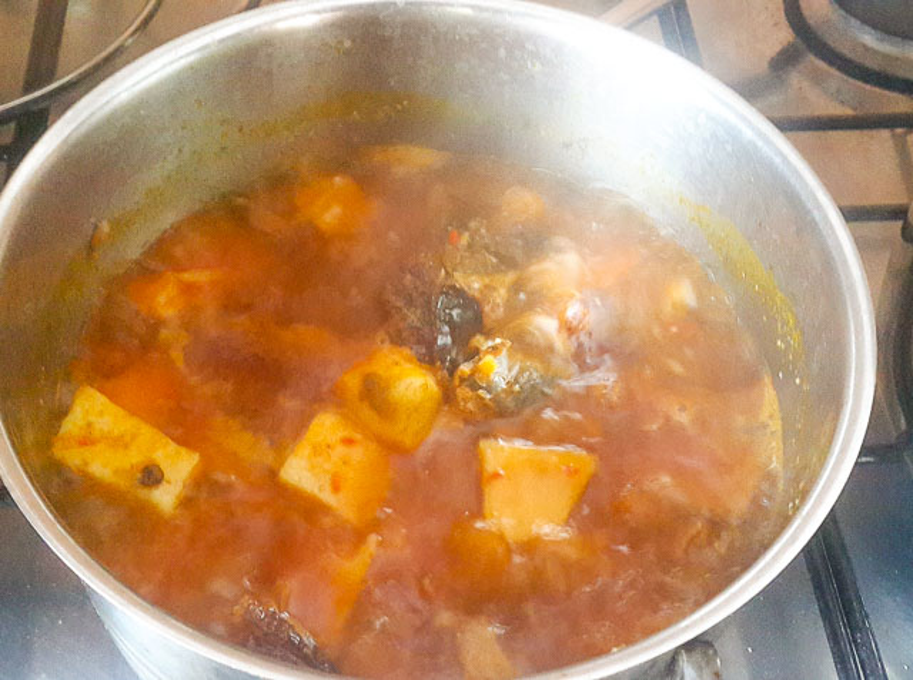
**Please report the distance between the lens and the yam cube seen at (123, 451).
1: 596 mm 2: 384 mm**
2

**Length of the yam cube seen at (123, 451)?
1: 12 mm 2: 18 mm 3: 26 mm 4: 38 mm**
4

